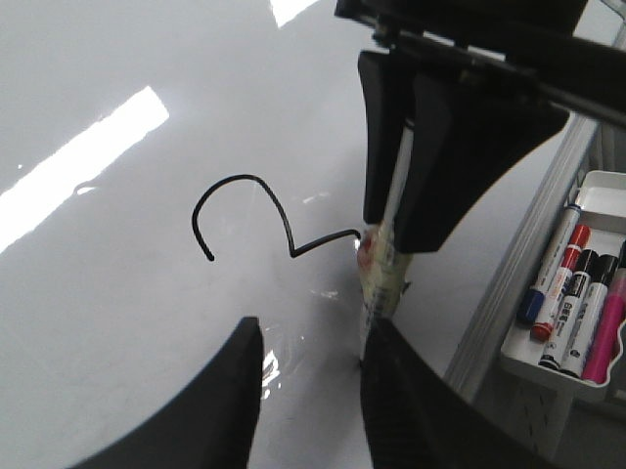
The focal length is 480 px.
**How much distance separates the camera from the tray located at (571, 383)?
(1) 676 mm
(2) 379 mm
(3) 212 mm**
2

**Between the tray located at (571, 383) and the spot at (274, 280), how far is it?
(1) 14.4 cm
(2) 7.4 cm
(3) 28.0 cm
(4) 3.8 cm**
3

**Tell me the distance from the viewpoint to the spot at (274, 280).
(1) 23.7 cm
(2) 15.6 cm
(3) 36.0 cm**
1

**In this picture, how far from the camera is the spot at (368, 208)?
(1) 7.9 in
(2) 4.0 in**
1

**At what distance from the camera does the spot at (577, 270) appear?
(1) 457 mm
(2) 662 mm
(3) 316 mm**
1

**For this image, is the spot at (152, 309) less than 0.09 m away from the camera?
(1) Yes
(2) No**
2

